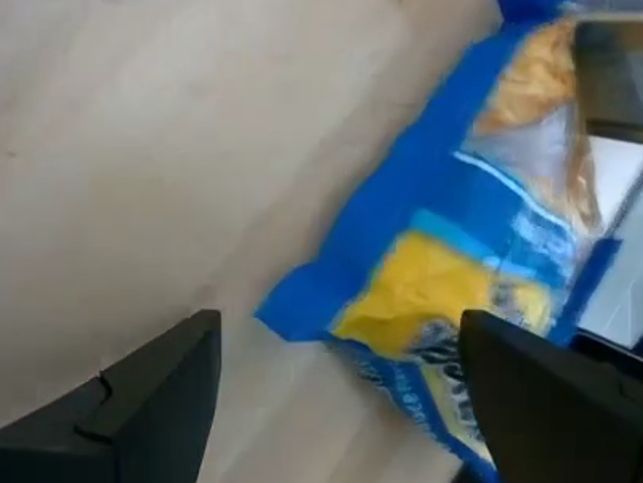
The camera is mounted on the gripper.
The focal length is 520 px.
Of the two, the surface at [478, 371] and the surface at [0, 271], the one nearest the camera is the surface at [0, 271].
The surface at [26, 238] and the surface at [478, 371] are 8.3 centimeters apart.
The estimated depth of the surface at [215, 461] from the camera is 12.6 centimeters.
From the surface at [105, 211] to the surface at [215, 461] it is 7.2 centimeters.
